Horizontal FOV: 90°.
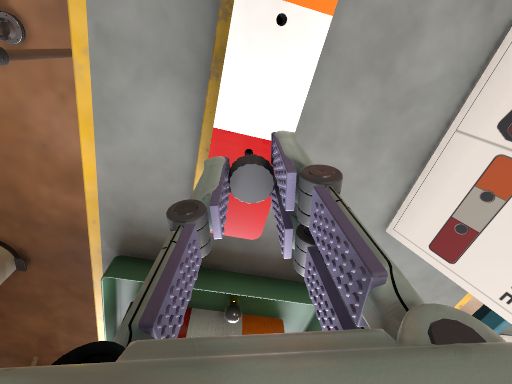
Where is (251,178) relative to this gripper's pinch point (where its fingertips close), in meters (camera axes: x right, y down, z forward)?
(0.000, -0.004, 0.001)

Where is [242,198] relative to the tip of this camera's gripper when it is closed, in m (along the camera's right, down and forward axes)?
(-0.005, 0.007, 0.007)

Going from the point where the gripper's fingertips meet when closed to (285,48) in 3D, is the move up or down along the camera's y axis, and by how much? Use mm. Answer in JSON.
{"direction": "up", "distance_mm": 86}

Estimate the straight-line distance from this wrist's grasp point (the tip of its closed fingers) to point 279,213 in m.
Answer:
0.021

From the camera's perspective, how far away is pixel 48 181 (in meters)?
1.196

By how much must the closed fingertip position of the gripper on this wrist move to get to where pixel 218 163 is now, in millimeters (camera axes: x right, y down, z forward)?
(-17, -11, 0)

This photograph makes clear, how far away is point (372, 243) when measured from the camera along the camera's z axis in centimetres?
6.0

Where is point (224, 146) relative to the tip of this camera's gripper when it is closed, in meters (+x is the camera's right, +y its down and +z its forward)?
(-0.021, -0.031, 0.061)

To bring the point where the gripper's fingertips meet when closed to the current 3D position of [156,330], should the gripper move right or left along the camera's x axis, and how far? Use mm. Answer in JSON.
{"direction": "left", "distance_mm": 21}

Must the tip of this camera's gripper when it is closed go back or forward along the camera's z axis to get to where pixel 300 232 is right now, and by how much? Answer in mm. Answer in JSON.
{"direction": "back", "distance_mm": 28}

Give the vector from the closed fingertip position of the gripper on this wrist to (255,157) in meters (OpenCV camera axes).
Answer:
(0.002, -0.015, 0.001)

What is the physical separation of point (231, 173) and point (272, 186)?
0.87 inches

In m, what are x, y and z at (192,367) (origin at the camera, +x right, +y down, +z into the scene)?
(-0.008, 0.023, 0.034)

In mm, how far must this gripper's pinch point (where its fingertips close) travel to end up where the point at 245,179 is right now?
5

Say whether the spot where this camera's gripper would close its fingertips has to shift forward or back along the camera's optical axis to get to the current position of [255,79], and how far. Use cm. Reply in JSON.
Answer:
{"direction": "forward", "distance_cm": 3.8}

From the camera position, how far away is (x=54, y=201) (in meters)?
1.250

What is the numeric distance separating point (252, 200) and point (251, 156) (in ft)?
0.076

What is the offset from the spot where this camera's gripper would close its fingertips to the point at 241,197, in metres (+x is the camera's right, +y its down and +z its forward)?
(-0.005, 0.006, 0.006)

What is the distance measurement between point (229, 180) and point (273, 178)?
0.022 m

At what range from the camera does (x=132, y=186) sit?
0.997ft
